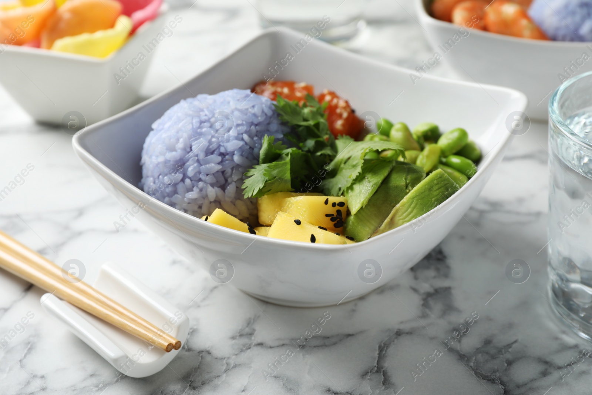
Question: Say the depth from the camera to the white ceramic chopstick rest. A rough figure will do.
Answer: Looking through the camera, the white ceramic chopstick rest is about 320 mm away.

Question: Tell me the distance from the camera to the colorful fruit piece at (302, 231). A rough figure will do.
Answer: Measured from the camera, the colorful fruit piece at (302, 231) is 310 mm away.

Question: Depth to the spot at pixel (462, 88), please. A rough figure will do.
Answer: From the viewpoint of this photo, the spot at pixel (462, 88) is 379 mm away.

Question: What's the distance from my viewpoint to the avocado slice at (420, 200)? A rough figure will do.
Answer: The avocado slice at (420, 200) has a depth from the camera of 320 mm.

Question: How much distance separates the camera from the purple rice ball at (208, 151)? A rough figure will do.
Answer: Seen from the camera, the purple rice ball at (208, 151) lies at a depth of 348 mm.

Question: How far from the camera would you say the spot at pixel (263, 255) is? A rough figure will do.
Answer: Along the camera's viewing axis, the spot at pixel (263, 255) is 291 mm out.

